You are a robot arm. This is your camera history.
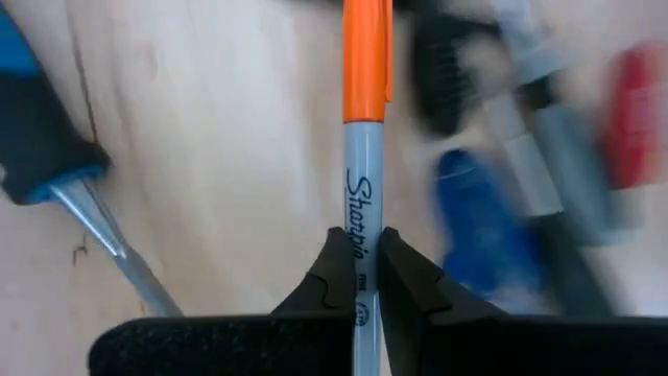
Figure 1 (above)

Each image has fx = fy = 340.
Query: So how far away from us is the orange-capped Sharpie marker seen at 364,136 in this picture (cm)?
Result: 8.9 centimeters
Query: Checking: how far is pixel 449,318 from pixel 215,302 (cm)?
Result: 11.4 centimeters
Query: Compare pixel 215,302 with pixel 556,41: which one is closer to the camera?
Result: pixel 215,302
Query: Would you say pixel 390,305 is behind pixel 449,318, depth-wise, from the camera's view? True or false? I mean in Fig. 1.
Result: true
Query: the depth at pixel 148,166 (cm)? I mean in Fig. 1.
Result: 13.6 centimeters
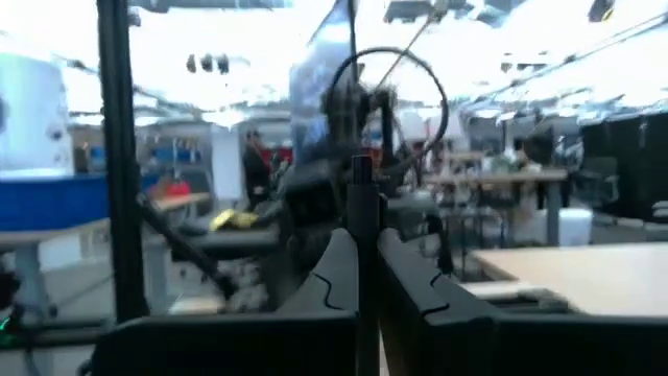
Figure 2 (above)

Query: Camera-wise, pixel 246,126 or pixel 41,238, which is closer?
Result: pixel 41,238
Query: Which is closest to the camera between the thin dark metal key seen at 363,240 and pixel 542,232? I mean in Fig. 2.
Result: the thin dark metal key seen at 363,240
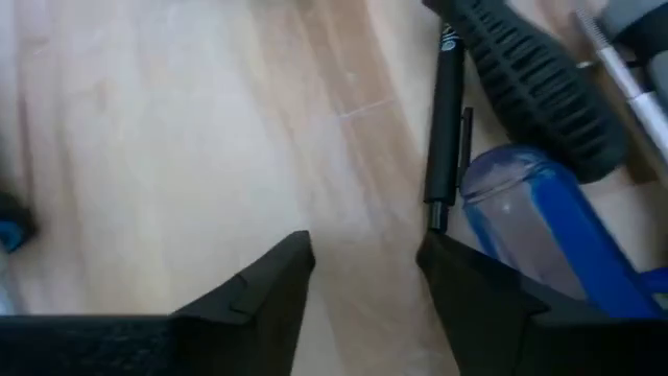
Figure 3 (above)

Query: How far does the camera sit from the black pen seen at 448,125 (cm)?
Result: 10.7 centimeters
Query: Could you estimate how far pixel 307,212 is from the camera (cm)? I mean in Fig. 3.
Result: 11.2 centimeters
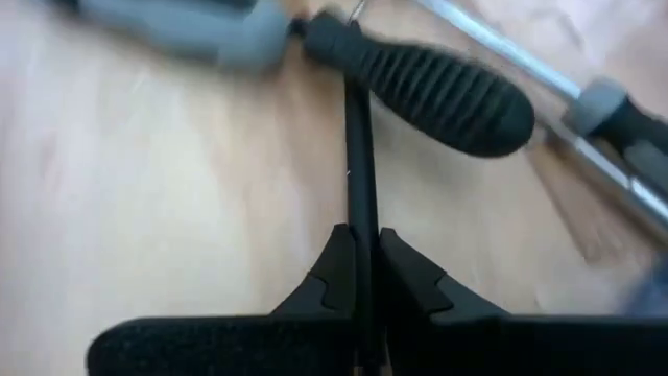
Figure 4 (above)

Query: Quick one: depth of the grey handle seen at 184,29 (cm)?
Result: 11.1 centimeters
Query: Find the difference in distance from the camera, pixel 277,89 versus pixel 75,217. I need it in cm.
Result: 2.6 centimeters
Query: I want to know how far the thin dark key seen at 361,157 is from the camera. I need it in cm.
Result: 10.8 centimeters
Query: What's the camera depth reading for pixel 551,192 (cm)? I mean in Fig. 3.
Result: 8.4 centimeters
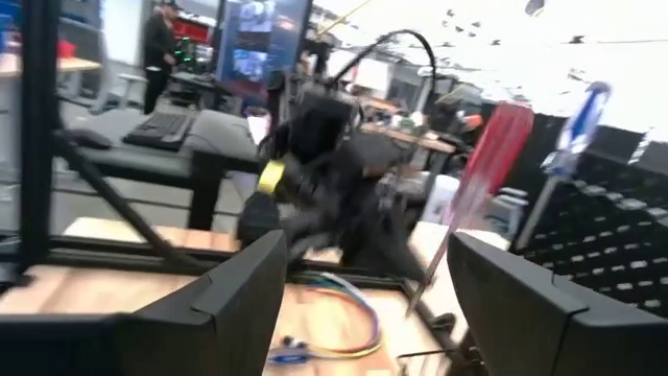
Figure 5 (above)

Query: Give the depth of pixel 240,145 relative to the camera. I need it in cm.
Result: 101.8 centimeters
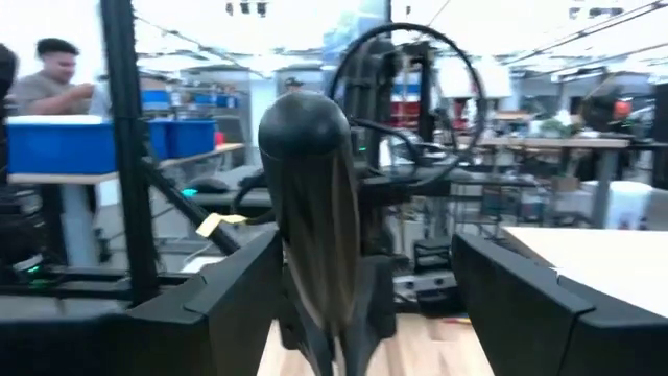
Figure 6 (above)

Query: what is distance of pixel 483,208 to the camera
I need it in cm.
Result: 261.9 centimeters
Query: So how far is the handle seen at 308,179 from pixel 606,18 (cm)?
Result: 554.8 centimeters
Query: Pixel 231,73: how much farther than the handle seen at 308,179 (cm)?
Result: 435.9 centimeters
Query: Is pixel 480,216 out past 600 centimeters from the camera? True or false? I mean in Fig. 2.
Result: false
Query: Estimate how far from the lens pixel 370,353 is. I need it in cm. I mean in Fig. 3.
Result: 10.3 centimeters
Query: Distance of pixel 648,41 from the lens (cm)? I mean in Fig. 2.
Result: 340.1 centimeters
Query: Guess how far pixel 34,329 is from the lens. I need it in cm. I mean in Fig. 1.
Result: 12.8 centimeters
